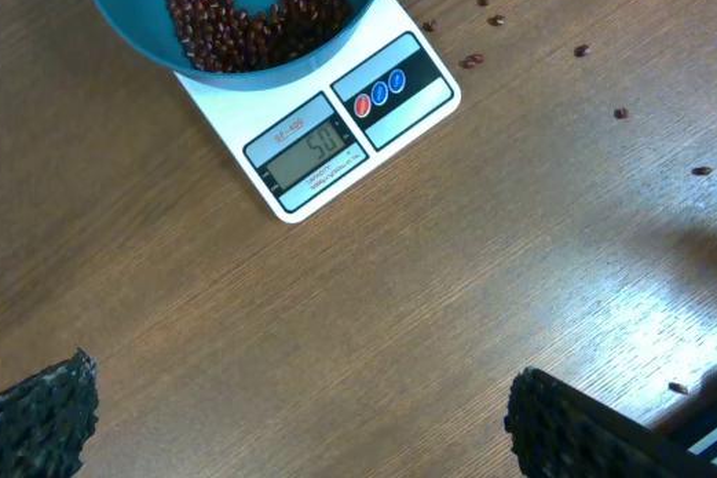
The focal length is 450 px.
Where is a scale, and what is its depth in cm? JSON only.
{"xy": [311, 132], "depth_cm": 30.3}
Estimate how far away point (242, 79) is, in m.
0.229
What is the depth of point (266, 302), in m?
0.314
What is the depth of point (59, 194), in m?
0.326
